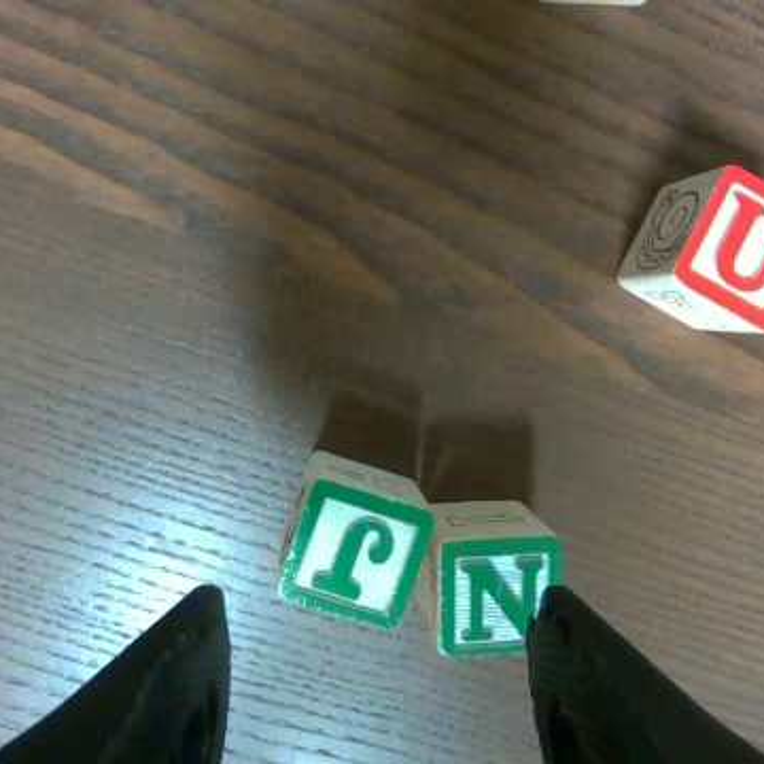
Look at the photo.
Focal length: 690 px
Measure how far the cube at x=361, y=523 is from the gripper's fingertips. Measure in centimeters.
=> About 6.2 centimetres
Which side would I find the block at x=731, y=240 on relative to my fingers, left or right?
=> Right
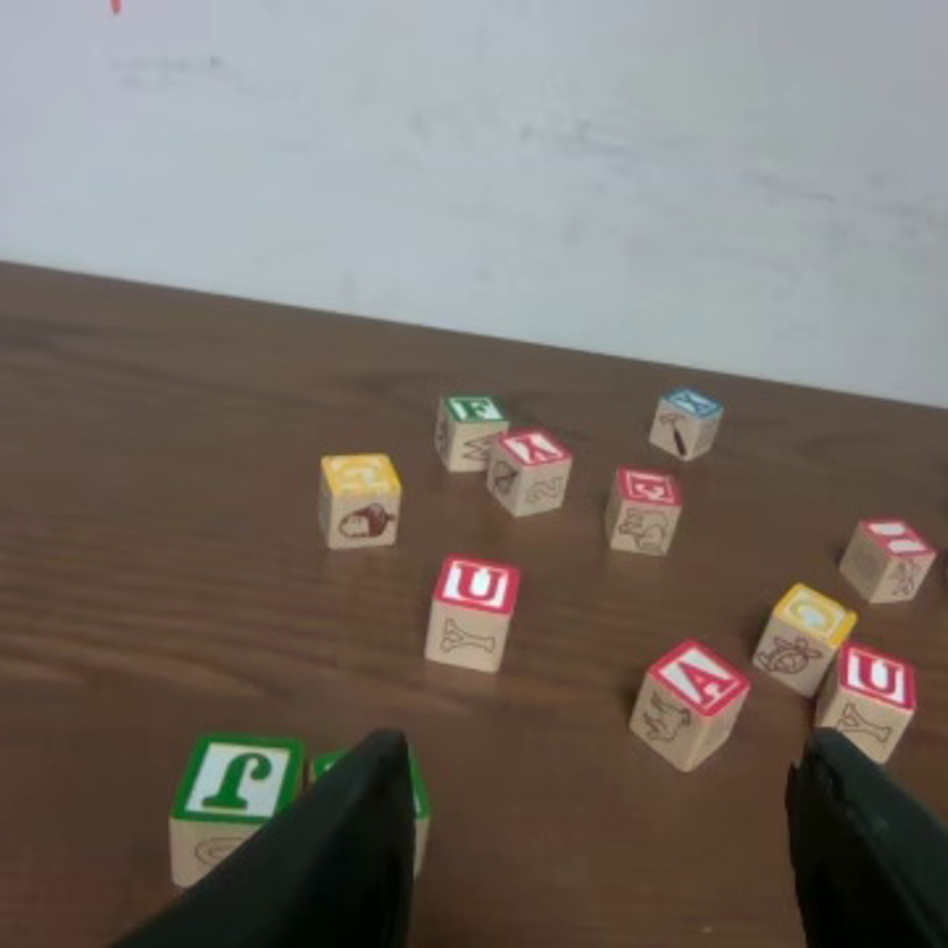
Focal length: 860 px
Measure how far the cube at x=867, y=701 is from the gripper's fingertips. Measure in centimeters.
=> About 26.0 centimetres
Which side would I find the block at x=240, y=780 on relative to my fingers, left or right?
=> Left
